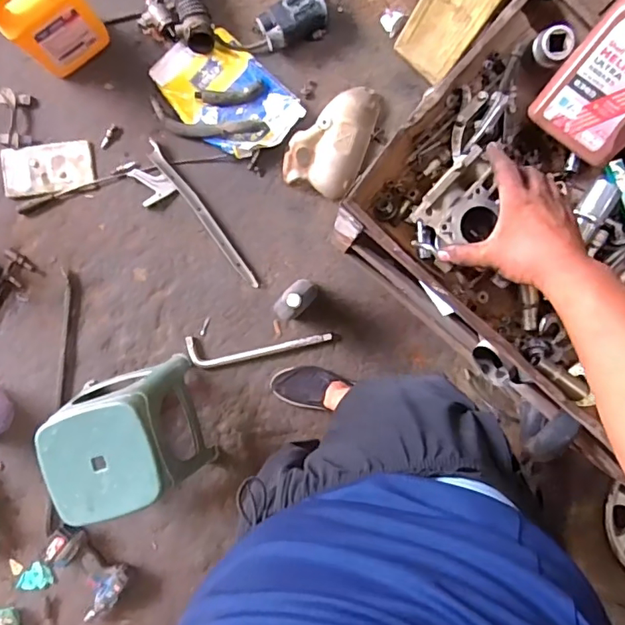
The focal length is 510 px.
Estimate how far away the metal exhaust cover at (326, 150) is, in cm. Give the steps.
Endpoints: (363, 86), (324, 197)
Actual size ≈ 30.4 cm
Size in pixels = √((363 − 324)² + (197 − 86)²) = 118 px
Distance from the camera = focal length × actual size ÷ size in pixels = 510 × 30.4 ÷ 118 = 131.4 cm
